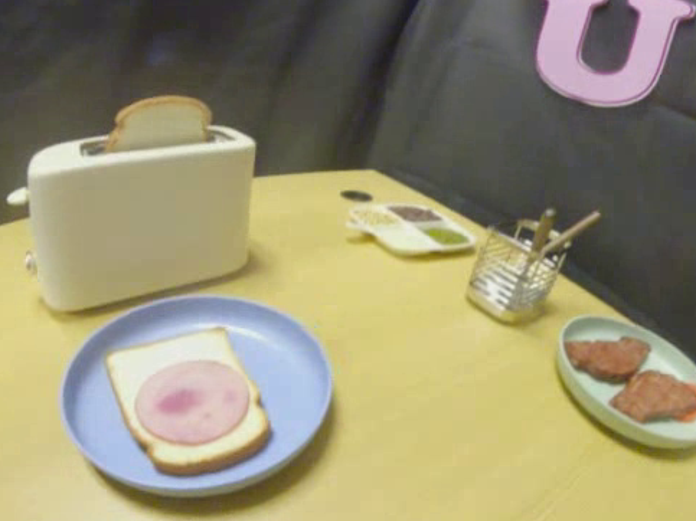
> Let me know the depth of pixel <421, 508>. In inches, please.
11.0 in
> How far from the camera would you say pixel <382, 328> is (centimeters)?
48.7 cm
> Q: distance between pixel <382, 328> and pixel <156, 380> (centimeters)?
24.1 cm
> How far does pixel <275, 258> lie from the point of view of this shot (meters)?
0.604 m
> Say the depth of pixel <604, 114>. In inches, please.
27.6 in
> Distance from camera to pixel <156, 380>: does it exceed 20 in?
no
